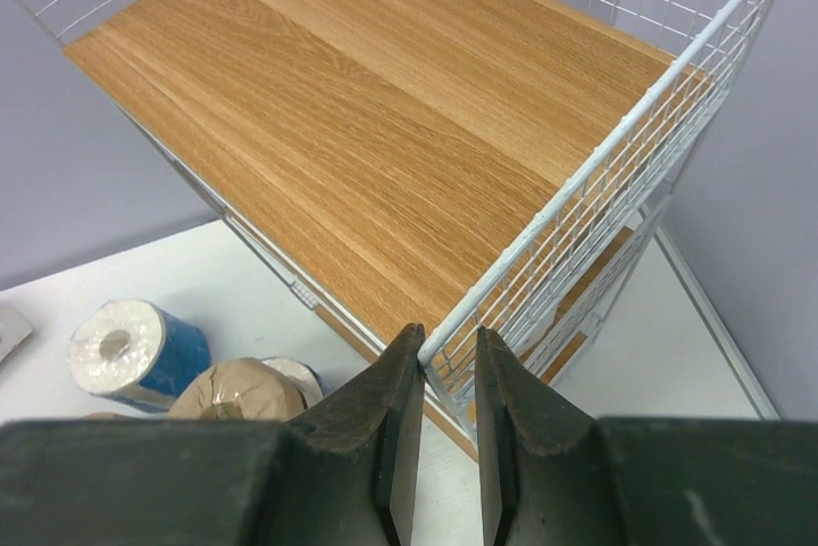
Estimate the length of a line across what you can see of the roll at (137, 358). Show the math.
True span: about 10.3 cm
Edges: (115, 400), (162, 311)
Apparent span = sqrt((162 - 115)^2 + (400 - 311)^2) = 101 px
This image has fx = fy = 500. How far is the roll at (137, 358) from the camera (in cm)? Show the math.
Distance = focal length * true span / apparent span = 500 * 10.3 / 101 = 51.0 cm
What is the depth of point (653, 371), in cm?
57.2
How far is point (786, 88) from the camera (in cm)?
41.3
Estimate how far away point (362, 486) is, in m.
0.049
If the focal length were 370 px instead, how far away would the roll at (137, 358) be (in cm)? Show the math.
Distance = focal length * true span / apparent span = 370 * 10.3 / 101 = 37.7 cm
